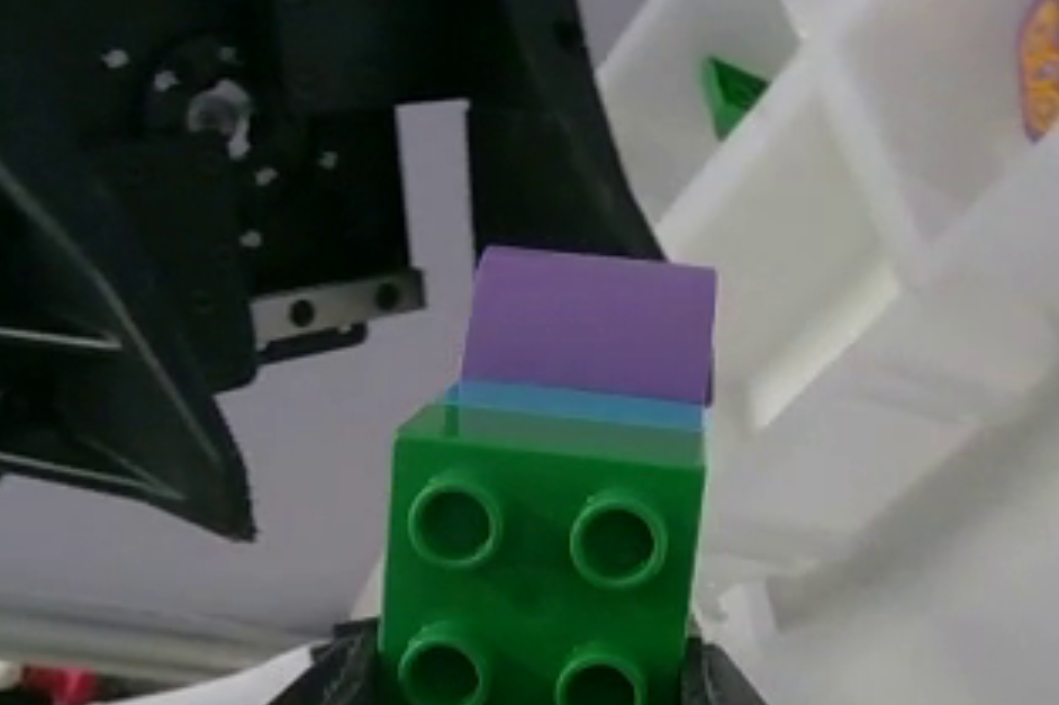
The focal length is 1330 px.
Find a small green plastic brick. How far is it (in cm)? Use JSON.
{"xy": [541, 531], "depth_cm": 13.2}
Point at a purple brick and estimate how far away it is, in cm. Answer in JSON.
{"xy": [578, 322], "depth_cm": 16.8}
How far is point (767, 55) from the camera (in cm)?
58.9
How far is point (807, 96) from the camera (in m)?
0.459
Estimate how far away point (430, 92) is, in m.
0.270
